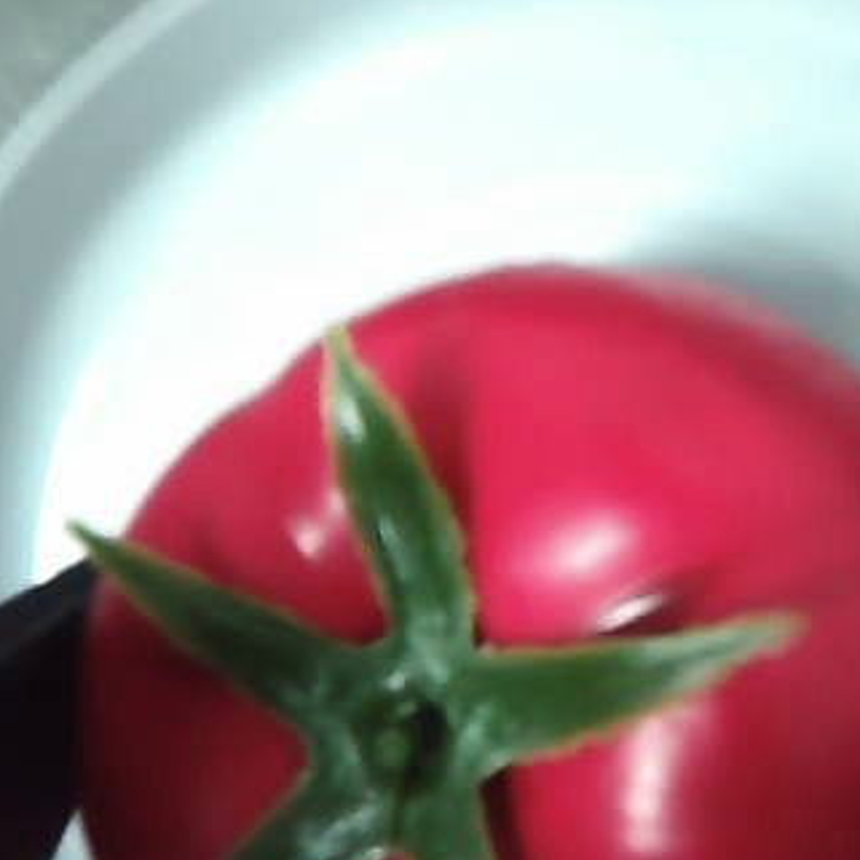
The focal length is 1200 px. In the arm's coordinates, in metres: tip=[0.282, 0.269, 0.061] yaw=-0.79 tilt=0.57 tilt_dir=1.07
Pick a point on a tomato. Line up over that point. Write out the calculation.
Tomato: at (655, 456)
Where the gripper would land: (564, 581)
Offset right in the picture: about 0.013 m
Offset up in the picture: about 0.011 m
Picture right, in the arm's axes = (cos(yaw), sin(yaw)) = (cos(-0.79), sin(-0.79)) = (0.704, -0.710)
Picture up, in the arm's axes = (-sin(yaw), cos(yaw)) = (0.710, 0.704)
Move = offset right * picture right + offset up * picture up = 0.013 * (0.704, -0.710) + 0.011 * (0.710, 0.704) = (0.017, -0.001) m
New position = tip + move = (0.282, 0.269) + (0.017, -0.001) = (0.299, 0.268) m
Distance to move = sqrt(0.017^2 + (-0.001)^2) = 0.017 m
Already lined up (within 0.02 m)? 0.017 < 0.02, so yes
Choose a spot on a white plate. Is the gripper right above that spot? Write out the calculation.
White plate: at (791, 79)
Where the gripper would land: (564, 581)
Offset right in the picture: about 0.024 m
Offset up in the picture: about 0.062 m
Picture right, in the arm's axes = (cos(yaw), sin(yaw)) = (cos(-0.79), sin(-0.79)) = (0.704, -0.710)
Picture up, in the arm's axes = (-sin(yaw), cos(yaw)) = (0.710, 0.704)
Move = offset right * picture right + offset up * picture up = 0.024 * (0.704, -0.710) + 0.062 * (0.710, 0.704) = (0.061, 0.027) m
New position = tip + move = (0.282, 0.269) + (0.061, 0.027) = (0.343, 0.296) m
Distance to move = sqrt(0.061^2 + 0.027^2) = 0.067 m
Lined up (within 0.02 m)? 0.067 >= 0.02, so no
